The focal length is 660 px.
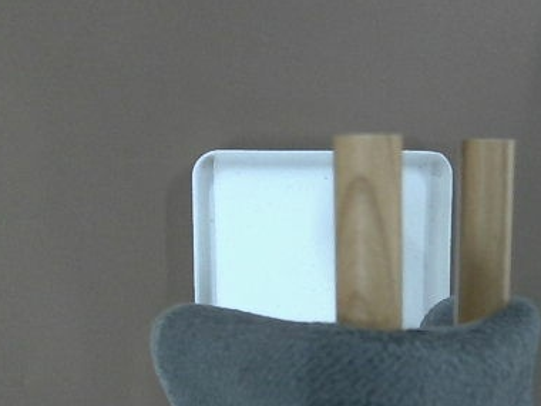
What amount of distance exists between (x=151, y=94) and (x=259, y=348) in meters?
0.149

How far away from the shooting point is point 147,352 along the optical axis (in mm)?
270

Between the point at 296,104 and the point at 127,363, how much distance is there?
0.125 meters

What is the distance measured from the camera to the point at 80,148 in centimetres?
26.4

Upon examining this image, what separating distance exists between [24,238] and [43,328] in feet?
0.117

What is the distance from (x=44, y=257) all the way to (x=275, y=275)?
9.0 centimetres

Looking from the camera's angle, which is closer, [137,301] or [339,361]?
[339,361]

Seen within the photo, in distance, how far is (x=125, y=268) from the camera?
267mm

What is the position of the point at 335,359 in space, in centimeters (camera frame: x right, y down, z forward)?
(1.2, 3.0, 12.6)

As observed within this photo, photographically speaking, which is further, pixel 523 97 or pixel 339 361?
pixel 523 97

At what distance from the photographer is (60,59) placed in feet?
0.859

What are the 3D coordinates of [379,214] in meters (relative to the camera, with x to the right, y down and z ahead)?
(0.036, 0.004, 0.214)

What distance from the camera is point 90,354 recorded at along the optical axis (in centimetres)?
26.8

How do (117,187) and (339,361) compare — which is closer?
(339,361)

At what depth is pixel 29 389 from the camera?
0.872 feet

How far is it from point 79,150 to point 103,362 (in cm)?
8.4

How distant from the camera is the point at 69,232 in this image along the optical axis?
0.868 ft

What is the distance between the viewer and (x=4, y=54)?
10.22 inches

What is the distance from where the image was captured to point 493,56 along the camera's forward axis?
0.915ft

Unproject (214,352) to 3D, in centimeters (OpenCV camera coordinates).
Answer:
(-1.3, 3.5, 15.7)

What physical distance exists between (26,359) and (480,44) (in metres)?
0.225
